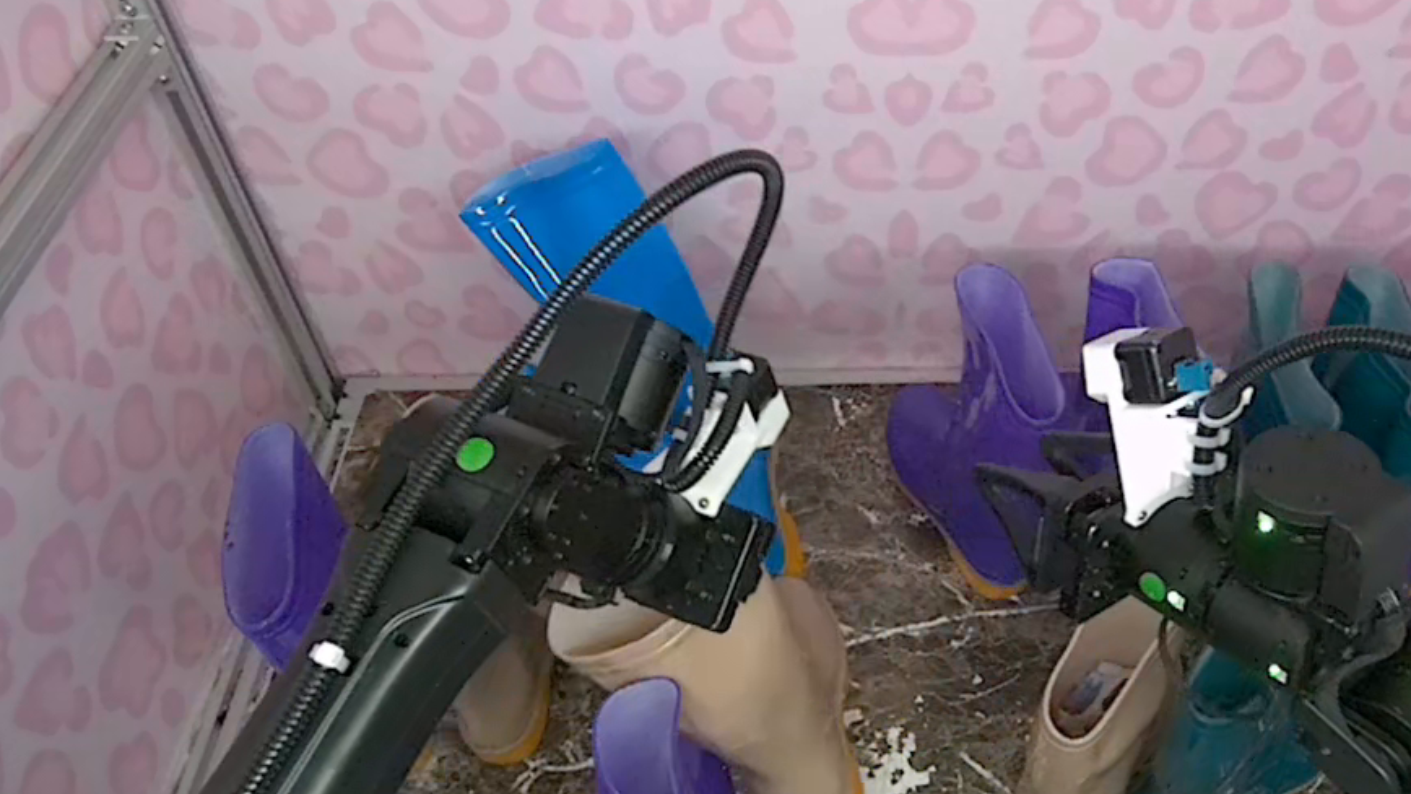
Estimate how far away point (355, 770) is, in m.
0.440
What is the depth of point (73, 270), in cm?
90.0
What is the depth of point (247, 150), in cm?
107.0
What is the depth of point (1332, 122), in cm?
105.8
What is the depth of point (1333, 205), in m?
1.123
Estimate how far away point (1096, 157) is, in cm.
108.5
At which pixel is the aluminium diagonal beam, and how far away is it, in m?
(124, 64), 0.907 m
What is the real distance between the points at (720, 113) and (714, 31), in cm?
7.3
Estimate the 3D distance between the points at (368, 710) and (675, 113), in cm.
72.0
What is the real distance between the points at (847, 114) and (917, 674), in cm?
48.4
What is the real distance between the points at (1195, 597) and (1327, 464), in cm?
9.8
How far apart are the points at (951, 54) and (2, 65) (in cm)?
69.1
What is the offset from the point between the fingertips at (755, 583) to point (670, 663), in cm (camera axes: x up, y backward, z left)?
-4.2, 4.0, 4.6
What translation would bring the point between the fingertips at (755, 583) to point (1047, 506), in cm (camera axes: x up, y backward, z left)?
4.9, 13.1, -15.5
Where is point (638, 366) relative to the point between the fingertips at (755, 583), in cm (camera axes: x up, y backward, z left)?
11.5, 17.2, 4.2
